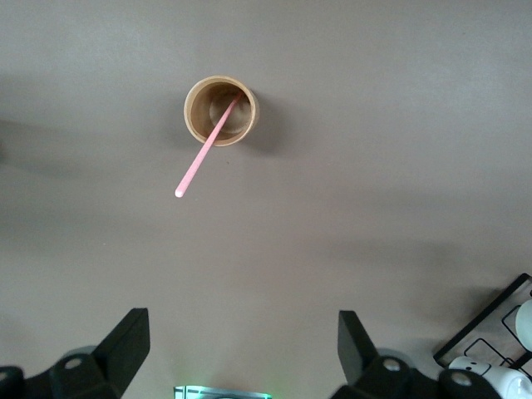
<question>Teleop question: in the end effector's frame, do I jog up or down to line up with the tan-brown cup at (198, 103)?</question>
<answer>up</answer>
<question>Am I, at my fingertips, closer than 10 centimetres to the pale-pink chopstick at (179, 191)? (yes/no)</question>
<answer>no</answer>
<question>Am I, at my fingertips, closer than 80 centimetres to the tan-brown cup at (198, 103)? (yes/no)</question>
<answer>yes</answer>
